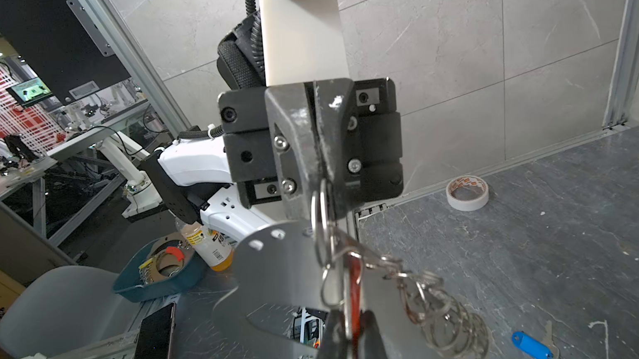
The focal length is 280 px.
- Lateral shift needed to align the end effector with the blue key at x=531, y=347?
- Right by 254 mm.
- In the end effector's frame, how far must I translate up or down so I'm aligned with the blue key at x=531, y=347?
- Down by 306 mm.
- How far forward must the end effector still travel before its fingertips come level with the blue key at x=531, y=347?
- About 177 mm.
